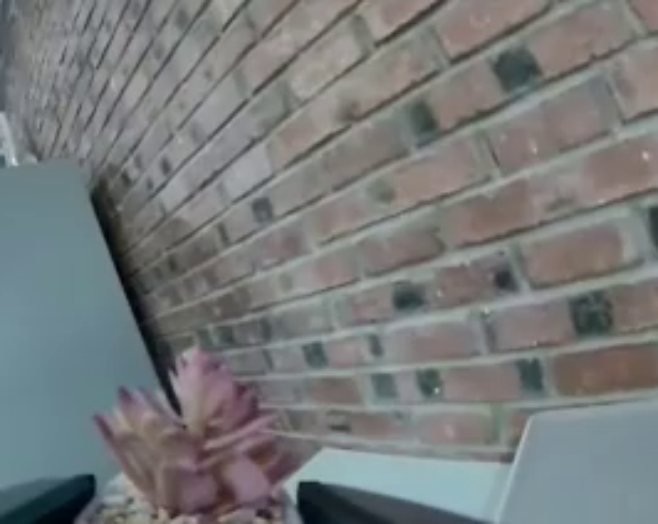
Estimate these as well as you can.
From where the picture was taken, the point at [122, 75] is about 66.5 cm away.
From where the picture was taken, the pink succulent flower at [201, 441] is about 7.6 cm away.
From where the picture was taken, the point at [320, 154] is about 48.6 cm away.
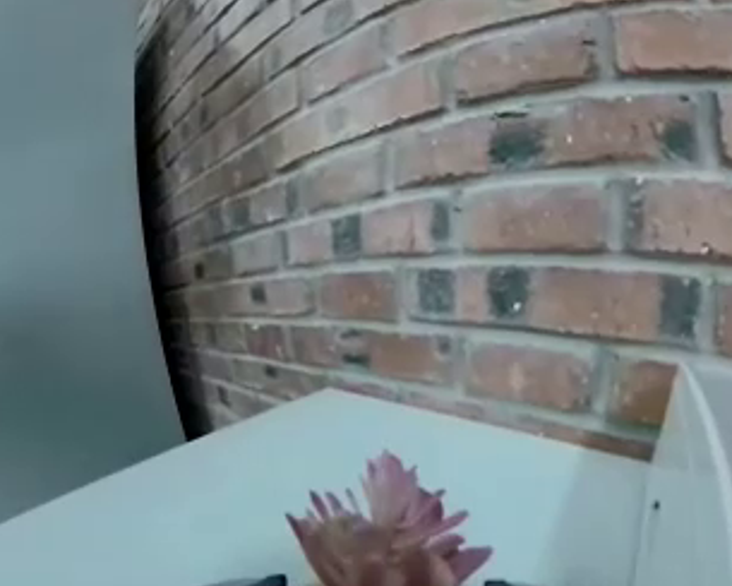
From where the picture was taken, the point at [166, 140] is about 67.0 cm away.
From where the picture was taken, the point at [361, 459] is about 25.0 cm away.
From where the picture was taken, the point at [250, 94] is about 47.0 cm away.
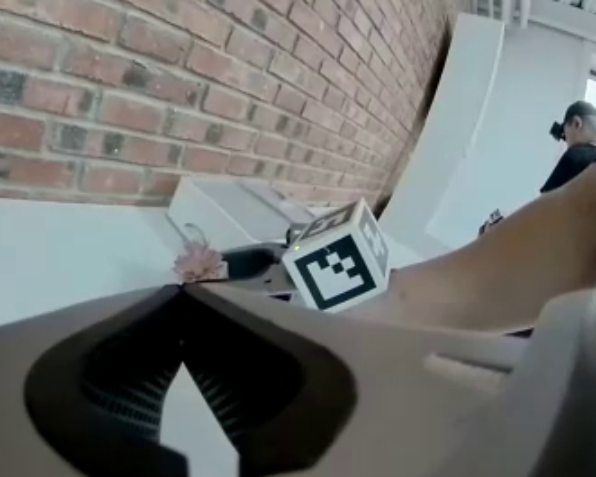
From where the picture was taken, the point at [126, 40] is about 24.6 cm away.
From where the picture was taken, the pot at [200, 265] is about 29.0 cm away.
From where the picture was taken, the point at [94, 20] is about 19.7 cm away.
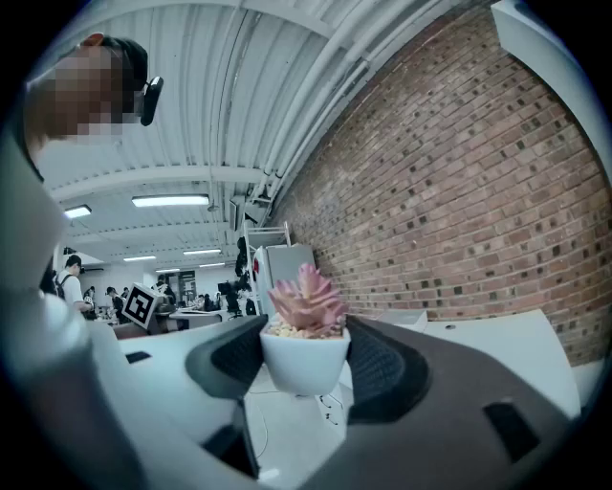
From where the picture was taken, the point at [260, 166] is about 203.5 cm away.
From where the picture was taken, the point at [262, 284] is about 135.2 cm away.
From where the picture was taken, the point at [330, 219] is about 138.6 cm away.
